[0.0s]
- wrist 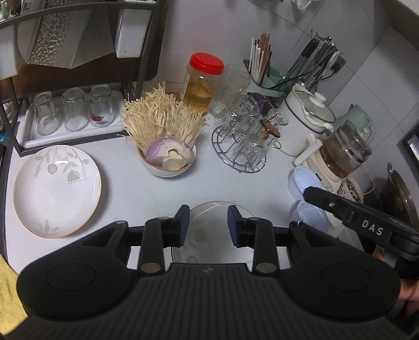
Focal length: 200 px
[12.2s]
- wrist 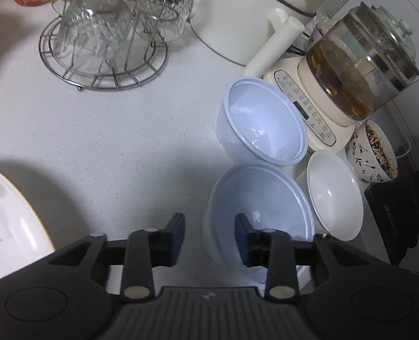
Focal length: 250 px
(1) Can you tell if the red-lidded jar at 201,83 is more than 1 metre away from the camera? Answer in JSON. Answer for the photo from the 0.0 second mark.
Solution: {"estimate": false}
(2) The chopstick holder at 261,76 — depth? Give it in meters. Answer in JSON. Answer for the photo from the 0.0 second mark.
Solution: {"estimate_m": 0.504}
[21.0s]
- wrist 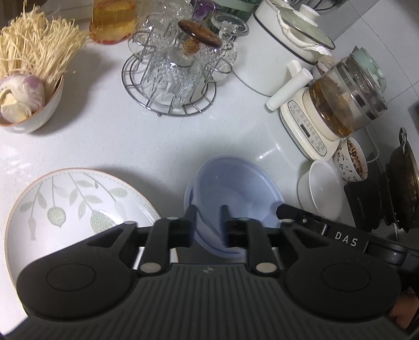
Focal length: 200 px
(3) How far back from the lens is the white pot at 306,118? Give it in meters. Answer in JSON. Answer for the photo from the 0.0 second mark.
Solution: {"estimate_m": 0.507}
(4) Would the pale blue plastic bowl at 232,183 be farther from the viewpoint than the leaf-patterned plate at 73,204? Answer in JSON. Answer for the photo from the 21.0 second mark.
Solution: {"estimate": true}
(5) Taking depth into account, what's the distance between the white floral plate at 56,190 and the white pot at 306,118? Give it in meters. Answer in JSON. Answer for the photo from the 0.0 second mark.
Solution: {"estimate_m": 0.637}
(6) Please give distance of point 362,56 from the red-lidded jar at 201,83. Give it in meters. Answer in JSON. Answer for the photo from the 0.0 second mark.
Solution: {"estimate_m": 0.992}
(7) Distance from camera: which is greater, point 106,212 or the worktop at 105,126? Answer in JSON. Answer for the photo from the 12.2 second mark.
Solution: {"estimate": "worktop at 105,126"}
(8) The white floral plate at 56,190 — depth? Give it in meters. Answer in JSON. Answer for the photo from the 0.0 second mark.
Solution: {"estimate_m": 0.286}
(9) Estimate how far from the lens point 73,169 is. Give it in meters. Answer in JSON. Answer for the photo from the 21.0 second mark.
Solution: {"estimate_m": 0.157}
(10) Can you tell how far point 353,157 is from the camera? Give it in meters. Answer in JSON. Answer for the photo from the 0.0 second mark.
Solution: {"estimate_m": 0.505}
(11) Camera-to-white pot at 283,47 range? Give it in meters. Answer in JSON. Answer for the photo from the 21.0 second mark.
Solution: {"estimate_m": 0.286}
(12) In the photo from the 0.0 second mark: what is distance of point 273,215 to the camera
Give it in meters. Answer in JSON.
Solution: {"estimate_m": 0.454}
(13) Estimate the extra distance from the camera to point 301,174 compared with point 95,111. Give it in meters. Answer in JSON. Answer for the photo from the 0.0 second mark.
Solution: {"estimate_m": 0.180}
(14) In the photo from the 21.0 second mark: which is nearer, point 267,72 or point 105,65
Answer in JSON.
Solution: {"estimate": "point 105,65"}
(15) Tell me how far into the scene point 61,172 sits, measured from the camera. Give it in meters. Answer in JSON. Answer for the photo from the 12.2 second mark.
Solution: {"estimate_m": 0.190}
